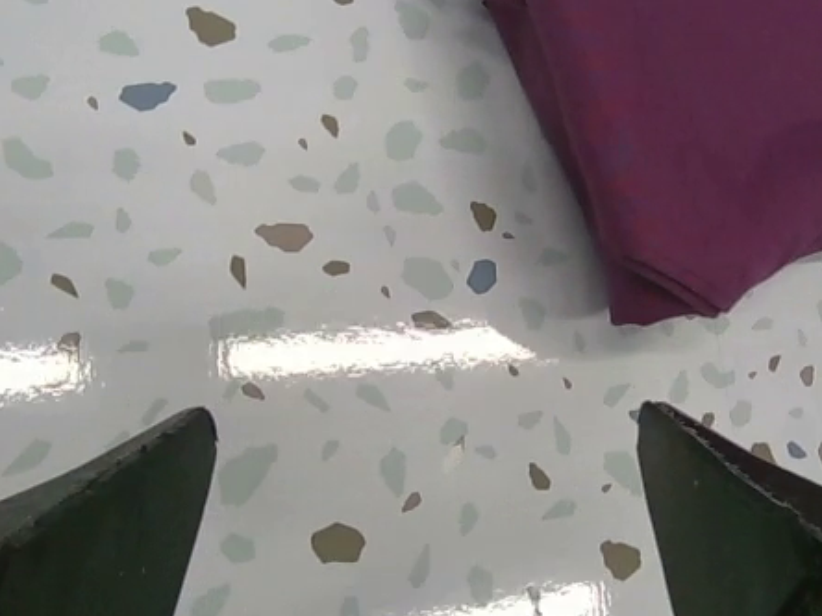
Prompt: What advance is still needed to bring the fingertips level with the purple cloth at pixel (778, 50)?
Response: 19.1cm

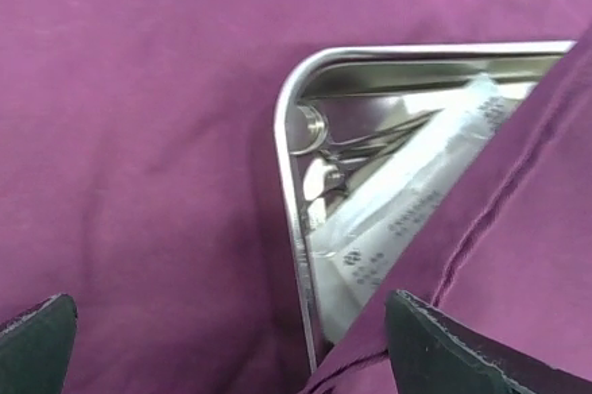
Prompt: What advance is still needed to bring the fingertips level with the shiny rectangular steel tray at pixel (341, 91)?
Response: 11.2cm

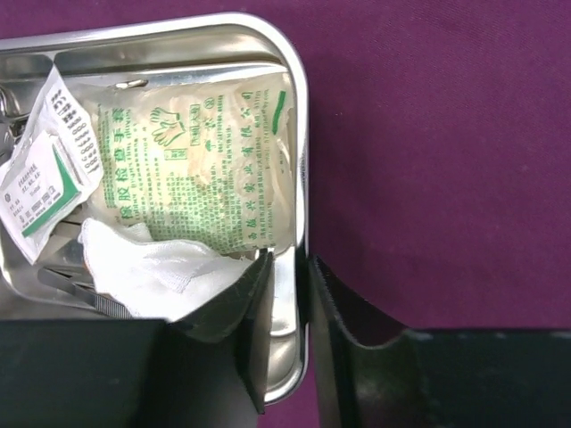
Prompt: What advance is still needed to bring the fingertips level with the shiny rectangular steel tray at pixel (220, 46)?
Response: 6.7cm

